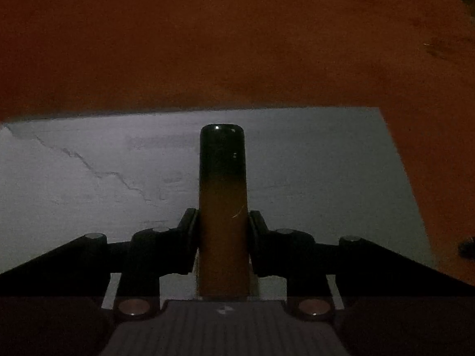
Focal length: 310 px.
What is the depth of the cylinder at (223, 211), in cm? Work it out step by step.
True size ≈ 2.2 cm
Opposite edges: (199, 211), (247, 211)
Size in the image = 247 − 199 = 48 px
Depth = focal length × true size ÷ size in the image = 310 × 2.2 ÷ 48 = 14.2 cm
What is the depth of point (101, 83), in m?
0.282
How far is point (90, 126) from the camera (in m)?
0.220
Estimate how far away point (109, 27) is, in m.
0.321
